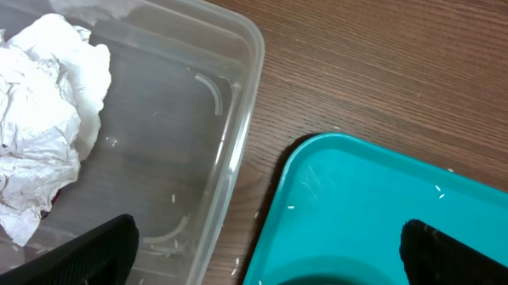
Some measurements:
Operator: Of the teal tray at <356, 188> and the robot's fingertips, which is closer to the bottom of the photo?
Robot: The robot's fingertips are nearer the bottom of the photo than the teal tray at <356, 188>.
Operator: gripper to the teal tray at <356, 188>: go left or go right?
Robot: right
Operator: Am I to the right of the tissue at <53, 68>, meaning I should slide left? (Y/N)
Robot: Y
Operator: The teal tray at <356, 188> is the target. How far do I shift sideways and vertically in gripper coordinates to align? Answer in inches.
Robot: It's 3.2 inches to the right and 3.6 inches down.
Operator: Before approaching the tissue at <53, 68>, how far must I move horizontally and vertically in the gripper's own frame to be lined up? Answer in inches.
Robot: The in-plane displacement from the gripper axis to the tissue at <53, 68> amounts to 5.6 inches to the left and 1.2 inches up.
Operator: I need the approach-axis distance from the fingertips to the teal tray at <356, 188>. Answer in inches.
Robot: Still 5.6 inches.
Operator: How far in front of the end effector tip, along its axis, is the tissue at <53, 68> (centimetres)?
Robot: Close to 10.9 centimetres.
